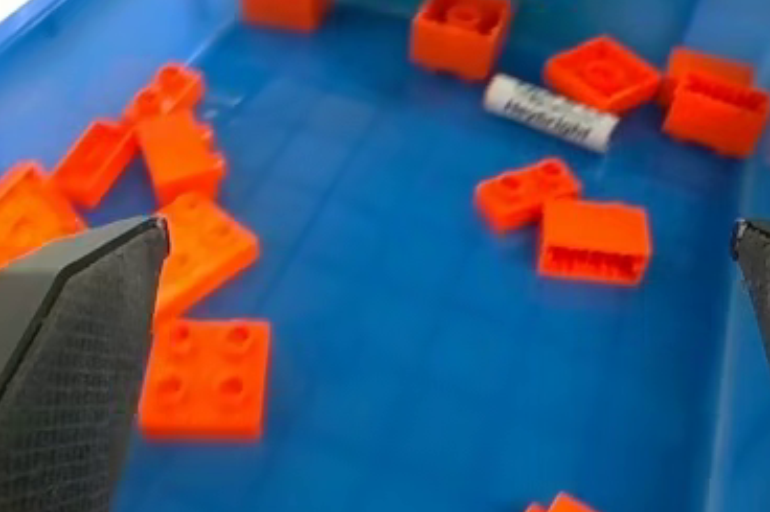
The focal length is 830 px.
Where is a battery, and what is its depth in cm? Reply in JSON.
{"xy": [551, 115], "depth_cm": 27.8}
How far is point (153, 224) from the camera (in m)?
0.095
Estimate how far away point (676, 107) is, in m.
0.278
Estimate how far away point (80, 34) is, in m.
0.250
